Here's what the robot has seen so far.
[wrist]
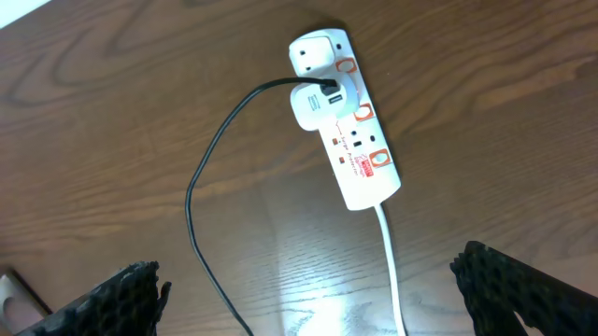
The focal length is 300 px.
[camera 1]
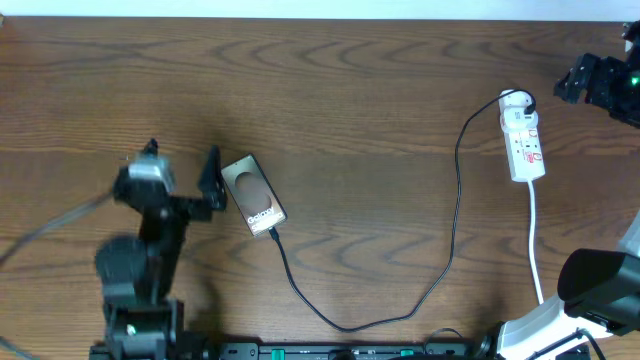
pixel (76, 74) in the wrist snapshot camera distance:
43.6 cm.
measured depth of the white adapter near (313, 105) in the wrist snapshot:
31.5 cm.
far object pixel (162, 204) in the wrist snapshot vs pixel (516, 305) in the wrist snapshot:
Pixel (162, 204) in the wrist snapshot.
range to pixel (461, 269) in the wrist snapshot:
9.2 cm.
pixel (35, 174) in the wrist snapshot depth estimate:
46.2 cm.
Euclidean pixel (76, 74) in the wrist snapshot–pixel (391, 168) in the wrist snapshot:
45.8 cm.
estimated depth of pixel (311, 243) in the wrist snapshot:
38.3 cm.
